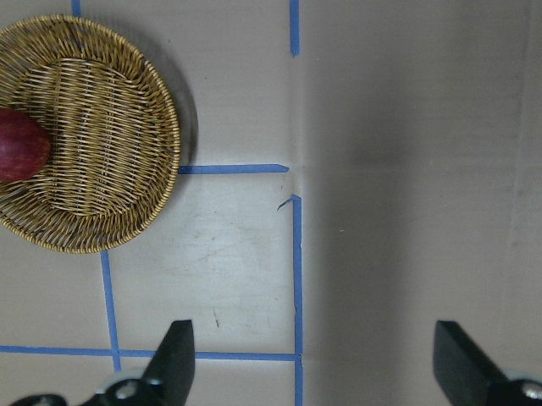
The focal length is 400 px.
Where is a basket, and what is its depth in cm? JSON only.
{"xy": [72, 74], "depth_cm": 43.4}
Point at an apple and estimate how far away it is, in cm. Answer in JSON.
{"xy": [25, 143], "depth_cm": 39.9}
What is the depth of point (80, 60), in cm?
43.0
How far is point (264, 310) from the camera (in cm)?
47.7
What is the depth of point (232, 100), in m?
0.43
